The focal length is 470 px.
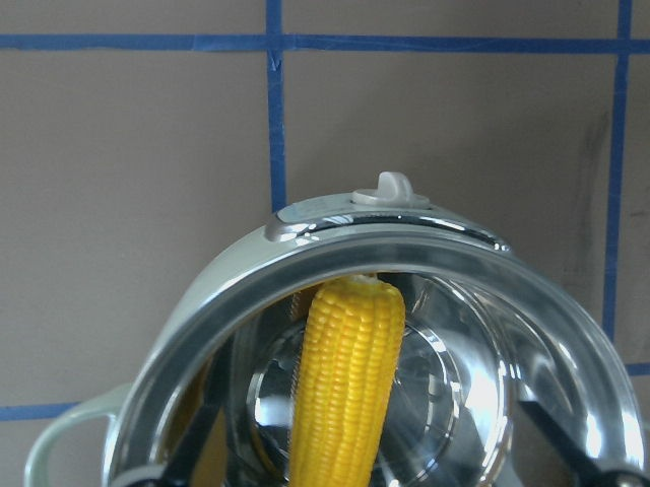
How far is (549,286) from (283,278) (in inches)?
4.41

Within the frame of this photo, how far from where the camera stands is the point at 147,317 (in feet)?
1.026

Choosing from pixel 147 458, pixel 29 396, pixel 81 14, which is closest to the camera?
pixel 147 458

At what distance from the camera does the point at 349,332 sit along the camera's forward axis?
8.99 inches

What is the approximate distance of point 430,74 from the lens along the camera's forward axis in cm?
31.2

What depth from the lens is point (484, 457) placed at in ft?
0.956

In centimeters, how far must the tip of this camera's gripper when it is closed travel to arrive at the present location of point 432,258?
6.9

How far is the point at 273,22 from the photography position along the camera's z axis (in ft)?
0.976

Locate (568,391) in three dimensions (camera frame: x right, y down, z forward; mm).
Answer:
(115, 72, 227)

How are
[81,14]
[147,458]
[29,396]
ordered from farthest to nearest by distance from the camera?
1. [29,396]
2. [81,14]
3. [147,458]

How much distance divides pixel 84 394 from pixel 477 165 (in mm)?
308

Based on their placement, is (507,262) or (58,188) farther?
(58,188)

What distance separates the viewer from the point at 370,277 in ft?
0.789

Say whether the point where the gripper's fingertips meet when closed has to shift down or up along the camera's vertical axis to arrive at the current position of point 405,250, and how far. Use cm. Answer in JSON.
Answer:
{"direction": "up", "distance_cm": 5.5}

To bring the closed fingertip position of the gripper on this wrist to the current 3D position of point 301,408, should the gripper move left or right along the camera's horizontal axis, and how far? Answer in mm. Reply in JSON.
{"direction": "left", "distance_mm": 27}

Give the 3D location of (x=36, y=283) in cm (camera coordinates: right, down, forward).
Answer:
(-18.9, 2.6, 30.3)

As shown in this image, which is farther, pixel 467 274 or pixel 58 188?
pixel 58 188

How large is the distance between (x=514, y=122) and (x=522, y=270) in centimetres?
16.4

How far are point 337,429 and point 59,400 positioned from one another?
20.0 centimetres

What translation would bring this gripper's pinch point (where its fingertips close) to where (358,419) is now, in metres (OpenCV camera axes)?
(0.003, 0.031, 0.077)

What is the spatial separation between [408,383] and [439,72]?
20.4cm

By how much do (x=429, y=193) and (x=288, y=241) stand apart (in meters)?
0.159

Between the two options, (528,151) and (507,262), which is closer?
(507,262)

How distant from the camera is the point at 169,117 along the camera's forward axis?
298 mm

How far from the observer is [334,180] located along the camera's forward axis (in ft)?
1.032

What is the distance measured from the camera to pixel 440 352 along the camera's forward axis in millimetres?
292

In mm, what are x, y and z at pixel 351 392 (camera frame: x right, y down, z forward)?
(11, 75, 235)
